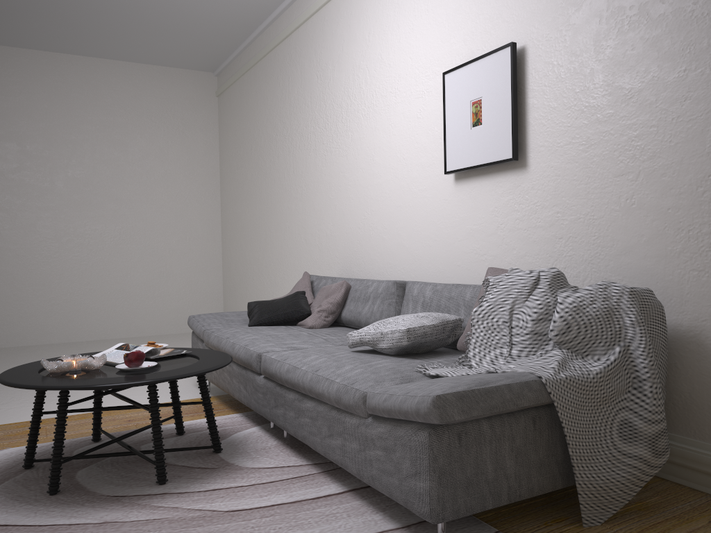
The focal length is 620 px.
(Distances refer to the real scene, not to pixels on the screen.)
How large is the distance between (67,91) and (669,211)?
665 cm

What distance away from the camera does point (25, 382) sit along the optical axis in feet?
7.69

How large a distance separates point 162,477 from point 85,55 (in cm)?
603

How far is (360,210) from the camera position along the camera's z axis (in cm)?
452

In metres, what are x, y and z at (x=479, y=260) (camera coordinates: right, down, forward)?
(0.54, -0.04, 3.36)

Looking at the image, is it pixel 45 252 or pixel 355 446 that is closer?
pixel 355 446

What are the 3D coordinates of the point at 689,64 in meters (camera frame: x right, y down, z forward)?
(1.14, -0.75, 2.27)

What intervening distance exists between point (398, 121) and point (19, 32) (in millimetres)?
4531

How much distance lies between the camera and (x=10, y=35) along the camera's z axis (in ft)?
20.5

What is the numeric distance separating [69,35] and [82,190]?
5.39ft

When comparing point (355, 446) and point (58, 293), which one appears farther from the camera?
point (58, 293)

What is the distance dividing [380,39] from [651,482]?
3.18m

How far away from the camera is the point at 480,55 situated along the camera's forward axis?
319cm

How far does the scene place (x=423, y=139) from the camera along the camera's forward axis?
149 inches

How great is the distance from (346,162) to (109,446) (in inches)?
104

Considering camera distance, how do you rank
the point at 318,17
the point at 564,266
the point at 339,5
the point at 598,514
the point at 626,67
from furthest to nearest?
the point at 318,17
the point at 339,5
the point at 564,266
the point at 626,67
the point at 598,514

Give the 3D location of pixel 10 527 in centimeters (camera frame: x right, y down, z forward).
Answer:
(-124, 87, 206)

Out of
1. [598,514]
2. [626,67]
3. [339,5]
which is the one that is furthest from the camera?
[339,5]

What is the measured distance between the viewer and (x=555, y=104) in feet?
9.35

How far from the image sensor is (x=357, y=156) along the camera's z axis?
179 inches

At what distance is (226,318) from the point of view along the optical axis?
167 inches

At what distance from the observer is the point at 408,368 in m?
2.37

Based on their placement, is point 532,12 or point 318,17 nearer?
point 532,12
